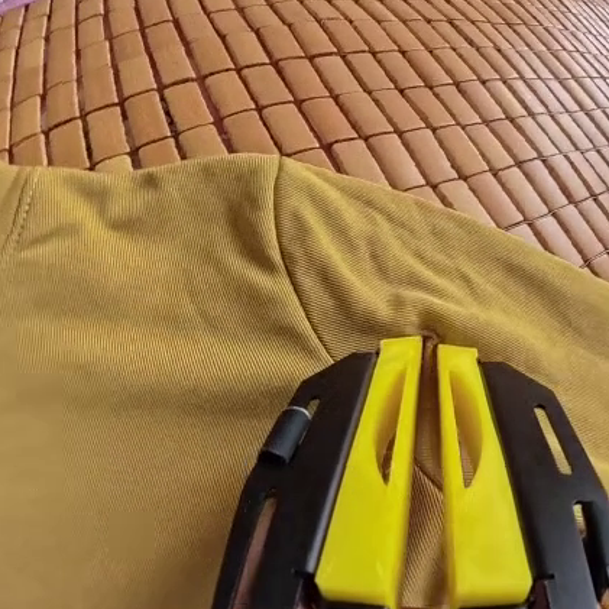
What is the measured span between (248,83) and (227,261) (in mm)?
118

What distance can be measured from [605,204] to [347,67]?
0.631 feet

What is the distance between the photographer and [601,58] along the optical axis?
29.9cm

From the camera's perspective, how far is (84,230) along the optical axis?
0.554 feet

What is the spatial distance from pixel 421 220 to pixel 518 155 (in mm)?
101

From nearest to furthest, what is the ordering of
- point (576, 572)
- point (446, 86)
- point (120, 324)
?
1. point (576, 572)
2. point (120, 324)
3. point (446, 86)

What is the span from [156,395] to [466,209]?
0.553 feet

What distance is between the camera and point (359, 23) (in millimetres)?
257

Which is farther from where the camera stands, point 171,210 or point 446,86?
point 446,86

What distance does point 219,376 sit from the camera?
15.3 centimetres

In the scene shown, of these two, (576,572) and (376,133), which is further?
(376,133)

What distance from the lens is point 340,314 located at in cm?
16.3

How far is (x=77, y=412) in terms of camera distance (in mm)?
147

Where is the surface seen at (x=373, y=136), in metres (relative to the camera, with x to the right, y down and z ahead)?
(0.033, -0.091, 0.212)

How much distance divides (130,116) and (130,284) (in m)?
0.102

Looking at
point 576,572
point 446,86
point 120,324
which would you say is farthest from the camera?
point 446,86

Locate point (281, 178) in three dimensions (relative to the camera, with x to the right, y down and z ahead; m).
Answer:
(-0.012, -0.055, 0.181)

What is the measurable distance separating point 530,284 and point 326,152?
123 mm

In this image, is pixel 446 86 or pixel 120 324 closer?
pixel 120 324

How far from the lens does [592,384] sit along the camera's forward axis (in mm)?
158

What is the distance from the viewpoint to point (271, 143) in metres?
0.203

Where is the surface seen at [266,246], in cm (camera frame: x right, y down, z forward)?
(-1.6, -2.3, 17.0)

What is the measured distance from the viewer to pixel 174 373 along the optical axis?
0.153 m
